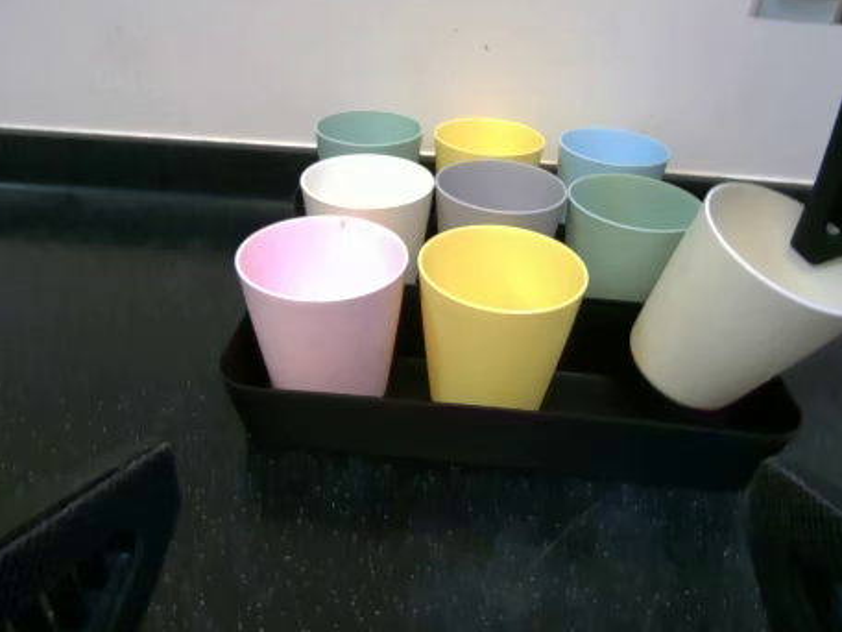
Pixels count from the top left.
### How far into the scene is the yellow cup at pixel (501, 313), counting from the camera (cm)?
23.9 centimeters.

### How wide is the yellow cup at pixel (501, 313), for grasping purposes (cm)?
6.6 centimeters.

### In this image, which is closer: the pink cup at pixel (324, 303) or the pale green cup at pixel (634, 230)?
The pink cup.

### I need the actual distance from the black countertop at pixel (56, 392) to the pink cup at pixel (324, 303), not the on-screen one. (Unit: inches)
7.2 inches.

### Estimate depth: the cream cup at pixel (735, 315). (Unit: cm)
23.5 centimeters.

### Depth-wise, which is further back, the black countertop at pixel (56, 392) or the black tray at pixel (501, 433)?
The black countertop.

